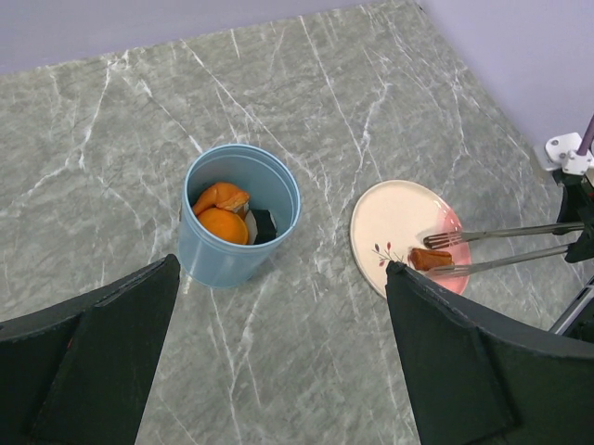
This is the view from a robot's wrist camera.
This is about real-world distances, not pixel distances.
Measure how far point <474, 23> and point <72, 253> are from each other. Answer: 89.4 centimeters
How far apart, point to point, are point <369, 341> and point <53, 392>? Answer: 44.8 centimeters
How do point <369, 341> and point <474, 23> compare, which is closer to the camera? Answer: Point <369, 341>
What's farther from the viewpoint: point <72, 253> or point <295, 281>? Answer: Point <295, 281>
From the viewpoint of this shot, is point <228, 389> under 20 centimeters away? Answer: No
